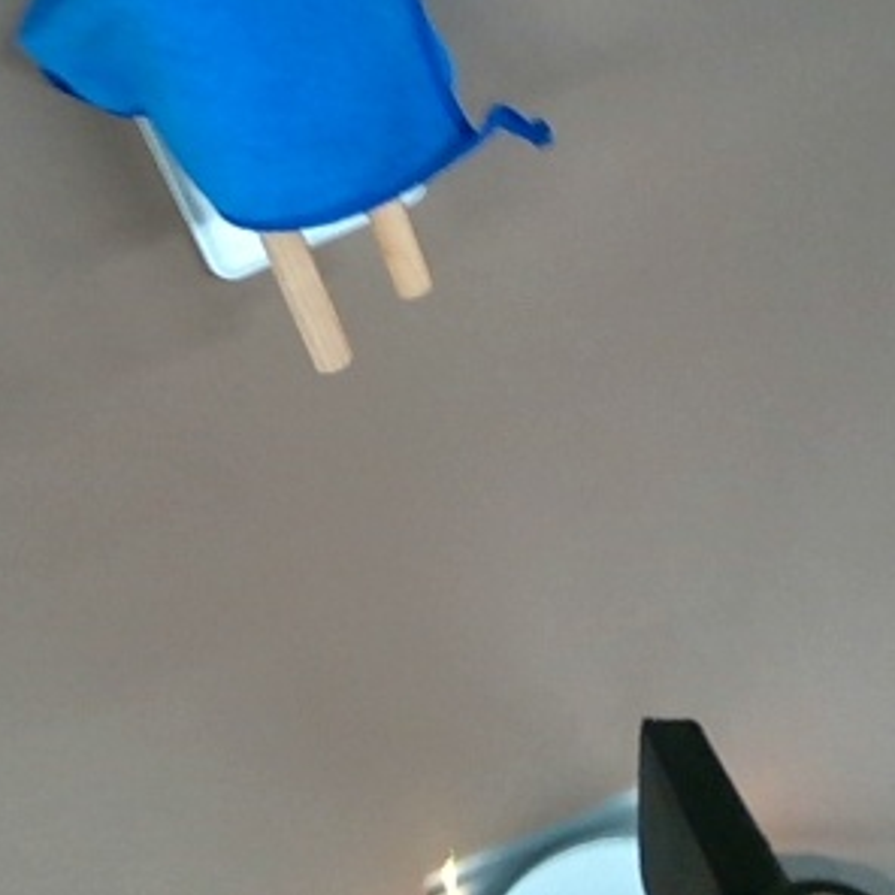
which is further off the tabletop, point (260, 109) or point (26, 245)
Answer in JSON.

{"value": "point (260, 109)"}

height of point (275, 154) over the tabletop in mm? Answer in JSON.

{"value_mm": 138}

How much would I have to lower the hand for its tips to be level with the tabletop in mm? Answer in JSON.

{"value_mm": 377}

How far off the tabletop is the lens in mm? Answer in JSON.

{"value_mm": 507}

